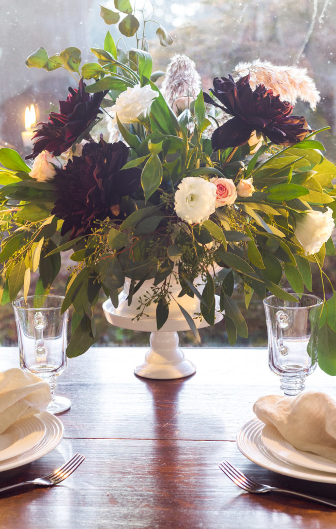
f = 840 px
The dark burgundy dahlia at pixel (253, 114) — real length? Tell me briefly.
=> Roughly 16 cm at its longest.
The clear drinking glass at pixel (43, 341) — real length? Tell me briefly.
=> Roughly 18 cm at its longest.
Grasp planning: width of the white lisianthus bloom at pixel (195, 199)? Answer in a sentence.
=> My estimate is 6 cm.
